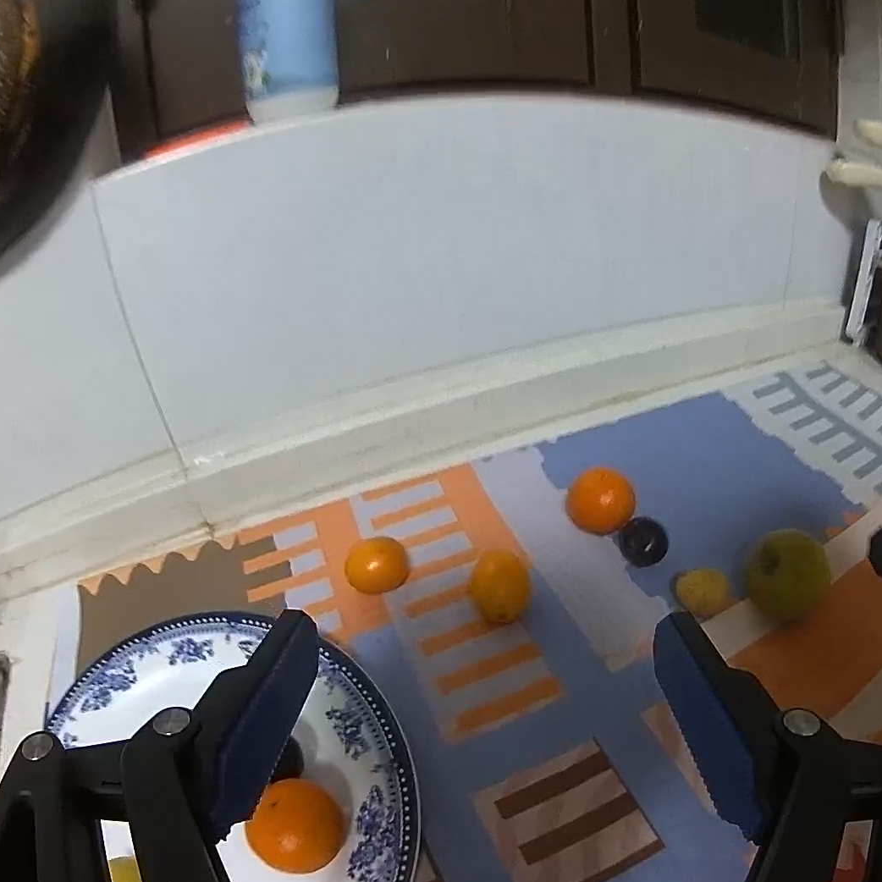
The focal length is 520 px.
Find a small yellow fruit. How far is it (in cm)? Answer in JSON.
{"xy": [498, 587], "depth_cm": 25.1}
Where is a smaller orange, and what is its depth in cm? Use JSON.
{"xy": [376, 564], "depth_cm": 27.1}
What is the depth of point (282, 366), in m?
0.31
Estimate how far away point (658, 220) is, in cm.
35.7
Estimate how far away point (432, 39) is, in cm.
27.0
